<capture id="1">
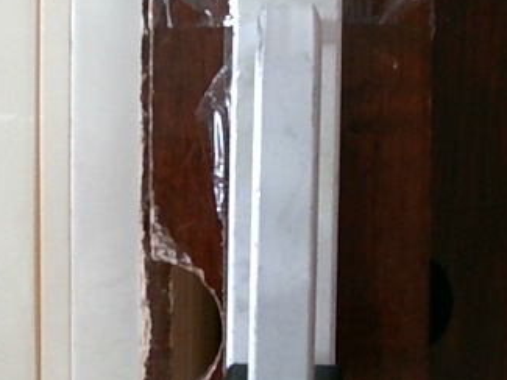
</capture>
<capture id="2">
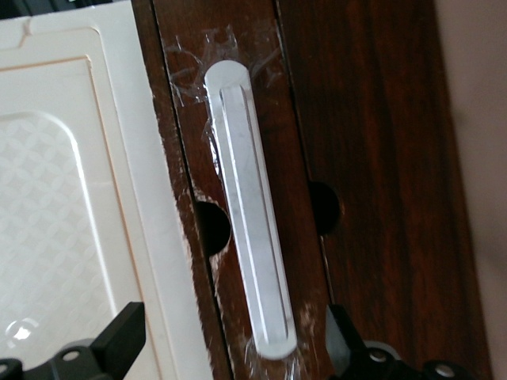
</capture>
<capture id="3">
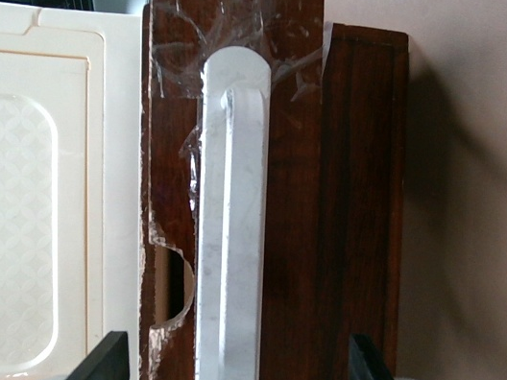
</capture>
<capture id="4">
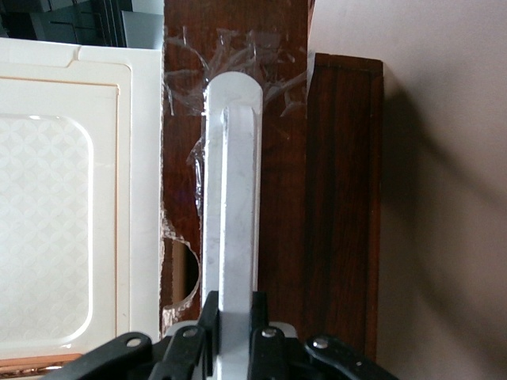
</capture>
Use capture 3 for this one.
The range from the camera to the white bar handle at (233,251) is 5.7 in.
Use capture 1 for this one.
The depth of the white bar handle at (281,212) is 5.3 in.
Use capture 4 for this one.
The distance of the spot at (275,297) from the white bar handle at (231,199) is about 2.9 in.
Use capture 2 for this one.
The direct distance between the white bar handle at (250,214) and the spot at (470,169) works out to 6.5 in.
